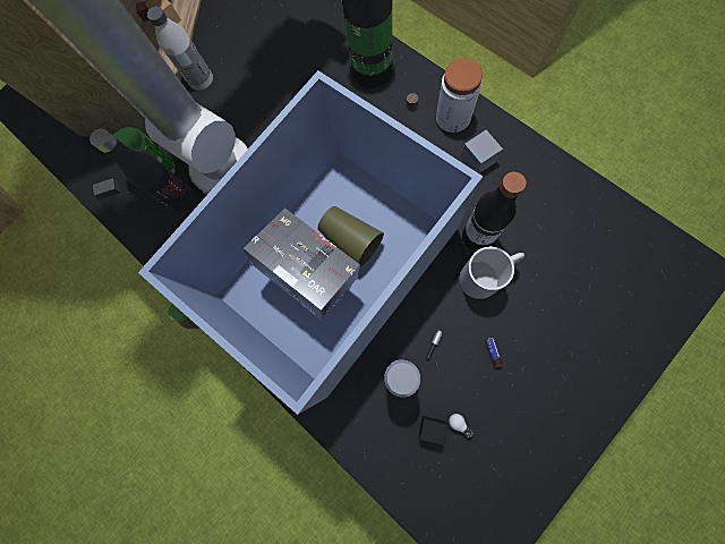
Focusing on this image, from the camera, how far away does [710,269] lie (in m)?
0.690

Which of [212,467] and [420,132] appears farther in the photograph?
[212,467]

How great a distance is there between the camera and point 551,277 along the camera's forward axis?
2.328 feet

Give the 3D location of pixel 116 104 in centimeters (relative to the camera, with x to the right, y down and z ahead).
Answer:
(-46.6, -31.6, 72.7)

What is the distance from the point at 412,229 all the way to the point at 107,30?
534 mm

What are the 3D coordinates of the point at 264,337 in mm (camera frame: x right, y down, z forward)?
(-183, 121, 717)

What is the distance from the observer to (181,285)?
0.614m

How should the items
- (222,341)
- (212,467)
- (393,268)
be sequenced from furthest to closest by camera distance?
1. (212,467)
2. (393,268)
3. (222,341)

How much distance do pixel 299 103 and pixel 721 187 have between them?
1598 millimetres

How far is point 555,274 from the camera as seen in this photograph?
0.710 m

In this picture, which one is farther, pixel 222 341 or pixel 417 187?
pixel 417 187

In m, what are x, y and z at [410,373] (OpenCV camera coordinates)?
(0.071, 0.149, 0.564)

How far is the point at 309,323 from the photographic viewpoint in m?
0.724

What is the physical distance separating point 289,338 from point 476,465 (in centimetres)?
39.4

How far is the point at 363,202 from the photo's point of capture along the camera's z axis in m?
0.769

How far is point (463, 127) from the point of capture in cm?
77.5

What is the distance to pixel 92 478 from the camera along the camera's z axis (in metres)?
1.339

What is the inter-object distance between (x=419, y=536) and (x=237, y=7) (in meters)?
1.162

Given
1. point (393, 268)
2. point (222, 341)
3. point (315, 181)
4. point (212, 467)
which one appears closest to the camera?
point (222, 341)

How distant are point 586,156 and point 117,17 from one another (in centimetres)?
151.6

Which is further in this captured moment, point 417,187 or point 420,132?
point 420,132

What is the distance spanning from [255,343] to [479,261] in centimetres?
42.4

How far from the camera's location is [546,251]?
0.721 metres
